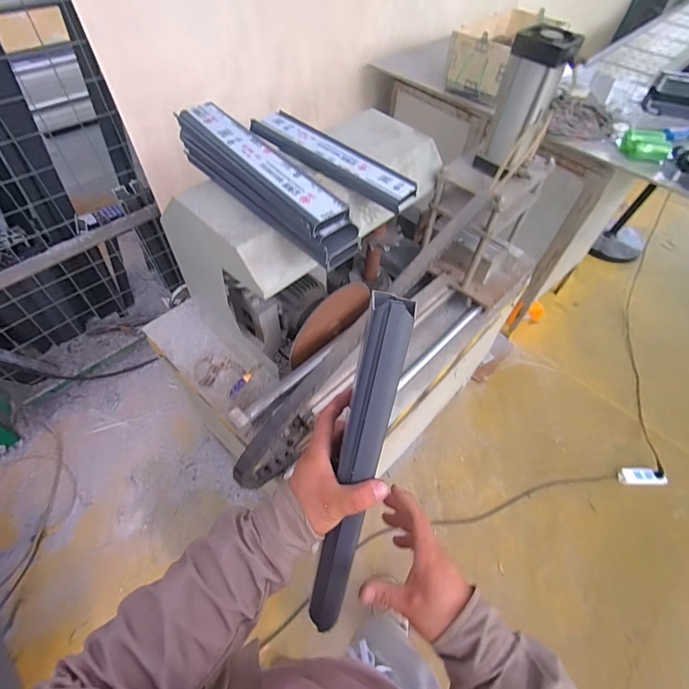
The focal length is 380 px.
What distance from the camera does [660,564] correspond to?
136.5 centimetres

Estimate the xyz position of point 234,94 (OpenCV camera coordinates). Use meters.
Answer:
(-0.385, -0.877, 1.337)

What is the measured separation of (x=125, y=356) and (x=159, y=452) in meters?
0.519

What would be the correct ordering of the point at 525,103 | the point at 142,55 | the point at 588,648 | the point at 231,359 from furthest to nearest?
the point at 588,648, the point at 142,55, the point at 231,359, the point at 525,103

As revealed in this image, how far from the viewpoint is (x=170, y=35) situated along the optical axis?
112.7cm

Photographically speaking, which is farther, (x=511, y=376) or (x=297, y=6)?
(x=511, y=376)

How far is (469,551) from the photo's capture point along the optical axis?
1395 millimetres

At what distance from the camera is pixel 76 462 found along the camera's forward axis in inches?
59.20

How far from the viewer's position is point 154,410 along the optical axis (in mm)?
1626

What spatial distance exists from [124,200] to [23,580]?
1.366m

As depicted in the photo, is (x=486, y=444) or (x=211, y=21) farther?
(x=486, y=444)

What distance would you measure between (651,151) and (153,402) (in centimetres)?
205.0

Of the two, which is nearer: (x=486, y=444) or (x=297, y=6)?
(x=297, y=6)

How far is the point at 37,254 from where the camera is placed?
1.303m

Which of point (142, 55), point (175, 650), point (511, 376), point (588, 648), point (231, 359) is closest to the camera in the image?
point (175, 650)

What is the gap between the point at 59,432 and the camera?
1548 millimetres

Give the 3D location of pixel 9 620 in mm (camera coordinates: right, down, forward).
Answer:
(-1057, 872, 1205)

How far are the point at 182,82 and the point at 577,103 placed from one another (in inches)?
54.67

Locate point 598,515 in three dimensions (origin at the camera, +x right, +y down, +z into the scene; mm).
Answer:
(1016, 685, 1523)

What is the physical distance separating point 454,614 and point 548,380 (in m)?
1.908

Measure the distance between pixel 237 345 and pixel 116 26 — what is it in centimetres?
92.0

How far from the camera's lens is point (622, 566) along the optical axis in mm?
1384

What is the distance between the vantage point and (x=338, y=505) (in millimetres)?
366
